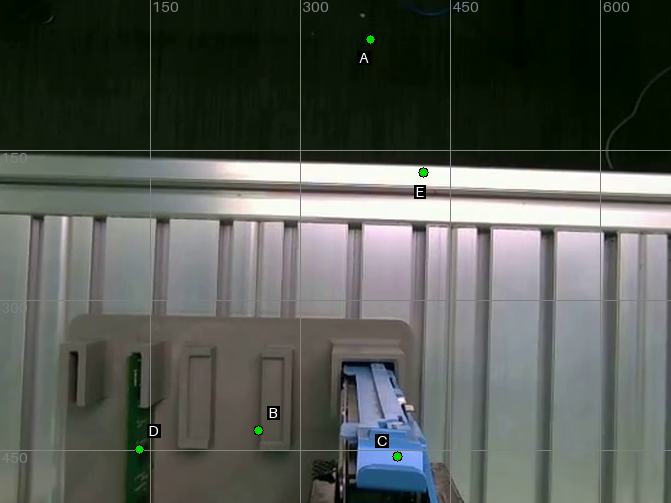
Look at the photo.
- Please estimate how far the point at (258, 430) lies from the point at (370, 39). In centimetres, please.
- Approximately 101.0 centimeters.
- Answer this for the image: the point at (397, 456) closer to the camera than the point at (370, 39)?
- Yes.
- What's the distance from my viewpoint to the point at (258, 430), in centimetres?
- Approximately 29.2 centimeters.
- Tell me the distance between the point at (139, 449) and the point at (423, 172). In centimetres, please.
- Approximately 23.2 centimeters.
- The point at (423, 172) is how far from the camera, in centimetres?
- Approximately 30.7 centimeters.
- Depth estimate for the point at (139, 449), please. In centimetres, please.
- Approximately 28.0 centimeters.
